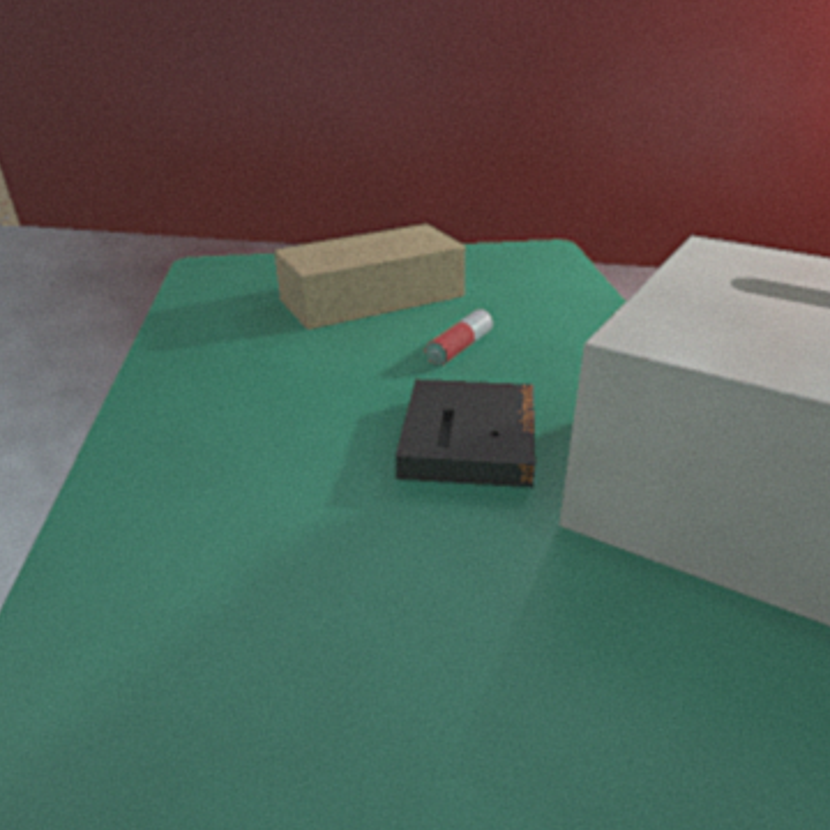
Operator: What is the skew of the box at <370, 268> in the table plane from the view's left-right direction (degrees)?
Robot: Approximately 27 degrees
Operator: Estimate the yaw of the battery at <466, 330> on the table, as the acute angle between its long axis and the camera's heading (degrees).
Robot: Approximately 35 degrees
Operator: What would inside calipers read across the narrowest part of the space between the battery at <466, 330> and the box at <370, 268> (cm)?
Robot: Approximately 4.6 centimetres
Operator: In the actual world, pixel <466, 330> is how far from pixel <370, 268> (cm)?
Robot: Approximately 7.6 centimetres
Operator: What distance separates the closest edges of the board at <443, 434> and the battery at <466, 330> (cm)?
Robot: Approximately 3.5 centimetres
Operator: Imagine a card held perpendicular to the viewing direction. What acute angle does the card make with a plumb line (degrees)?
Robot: Approximately 32 degrees
